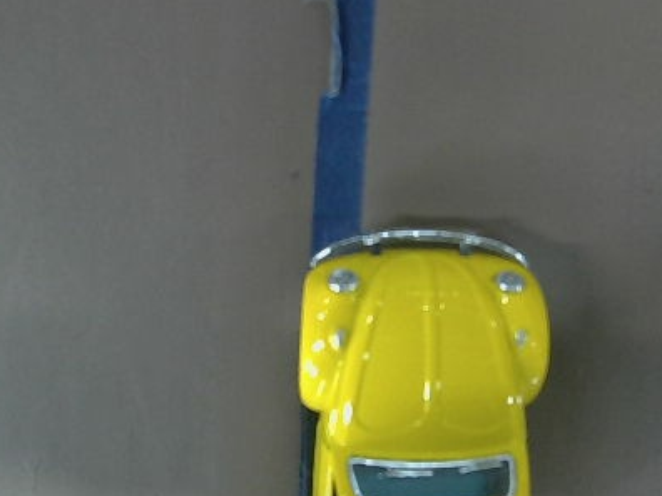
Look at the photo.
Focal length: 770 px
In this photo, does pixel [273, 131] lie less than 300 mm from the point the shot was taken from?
yes
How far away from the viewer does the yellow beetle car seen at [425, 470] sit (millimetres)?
131
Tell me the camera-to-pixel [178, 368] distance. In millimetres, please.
165
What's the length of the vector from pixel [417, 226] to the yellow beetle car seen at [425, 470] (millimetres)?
52
